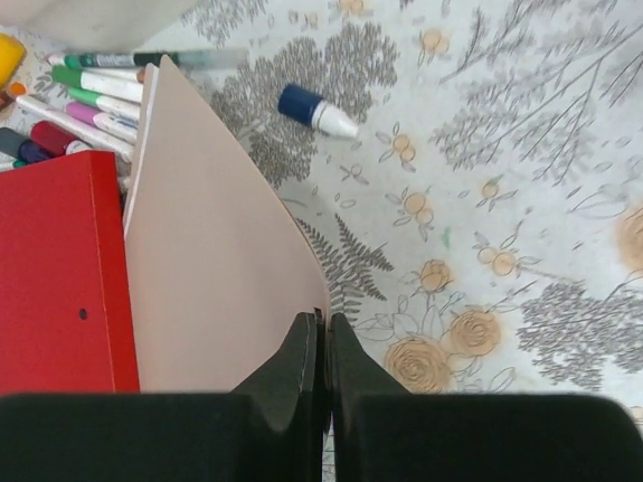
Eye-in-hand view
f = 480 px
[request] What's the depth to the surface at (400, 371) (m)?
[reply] 0.287 m from the camera.
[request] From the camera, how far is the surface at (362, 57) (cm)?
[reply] It's about 29.4 cm away.
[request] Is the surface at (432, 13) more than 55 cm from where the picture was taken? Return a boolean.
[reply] false
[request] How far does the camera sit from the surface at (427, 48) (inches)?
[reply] It's roughly 11.0 in from the lens.
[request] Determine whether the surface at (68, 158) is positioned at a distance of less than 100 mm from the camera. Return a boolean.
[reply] false
